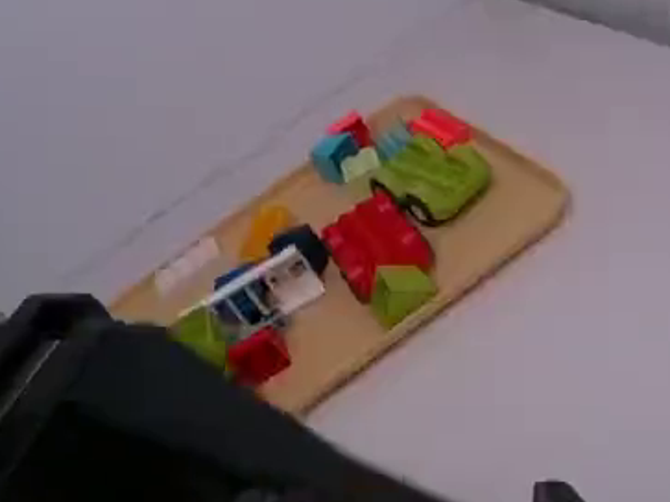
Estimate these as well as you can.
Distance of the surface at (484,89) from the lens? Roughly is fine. 25 inches.
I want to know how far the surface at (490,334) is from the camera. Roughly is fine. 17 inches.
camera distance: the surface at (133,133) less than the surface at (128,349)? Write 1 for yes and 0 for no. 0
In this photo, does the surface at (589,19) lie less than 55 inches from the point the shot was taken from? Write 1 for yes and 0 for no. 1
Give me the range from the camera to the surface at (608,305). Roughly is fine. 16 inches.
